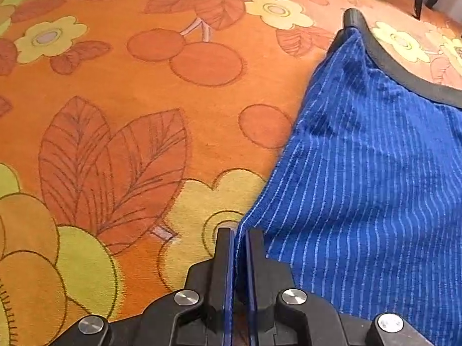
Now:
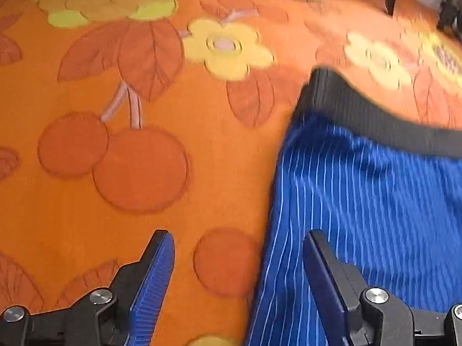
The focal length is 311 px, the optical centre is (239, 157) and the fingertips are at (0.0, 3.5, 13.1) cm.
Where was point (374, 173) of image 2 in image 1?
[389, 95]
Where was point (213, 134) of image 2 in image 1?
[263, 53]
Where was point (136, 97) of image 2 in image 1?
[208, 26]
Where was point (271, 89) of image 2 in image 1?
[310, 39]
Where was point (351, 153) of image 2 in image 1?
[369, 77]
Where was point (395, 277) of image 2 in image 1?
[405, 168]
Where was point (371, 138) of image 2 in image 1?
[387, 73]
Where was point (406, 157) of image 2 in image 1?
[417, 97]
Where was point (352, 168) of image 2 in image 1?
[370, 87]
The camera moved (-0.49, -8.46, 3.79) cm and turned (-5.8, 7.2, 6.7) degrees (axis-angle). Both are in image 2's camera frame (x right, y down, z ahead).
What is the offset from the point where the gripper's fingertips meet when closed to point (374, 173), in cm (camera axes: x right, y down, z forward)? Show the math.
Same point in image 1: (389, 95)
Lens distortion: too large to triangulate
Estimated depth ≈ 17.2 cm
Right of the camera ≈ 8.0 cm
Down from the camera ≈ 0.9 cm
Offset = (right, down, depth) − fingertips = (8.0, 0.9, 17.2) − (0.0, 3.5, 13.1) = (8.0, -2.6, 4.1) cm
Between the fingers? no
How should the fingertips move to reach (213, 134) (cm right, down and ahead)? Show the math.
Same point in image 1: (263, 53)
Lens distortion: small
With the camera's turn undone = (263, 53) rotated by (5.8, -7.2, -6.7) degrees = (209, 17)
Shift in y = 17 − 134 = -117 px
Pixels from centre = 17 − 157 = -140 px
Depth = (focal length × move down − pixels from centre × move ahead) ÷ shift = (311 × (-8.46) − (-140) × 3.79) ÷ (-117) = (-2631.06 − (-530.6)) ÷ (-117) = -2100.46 ÷ (-117) = 18.0 cm
Right of the camera = (x − centre x) × depth ÷ focal length = (213 − 239) × 18.0 ÷ 311 = -1.5 cm
Down from the camera = (y − centre y) × depth ÷ focal length = (134 − 157) × 18.0 ÷ 311 = -1.3 cm
Offset = (right, down, depth) − fingertips = (-1.5, -1.3, 18.0) − (0.0, 3.5, 13.1) = (-1.5, -4.8, 4.9) cm
Between the fingers? no
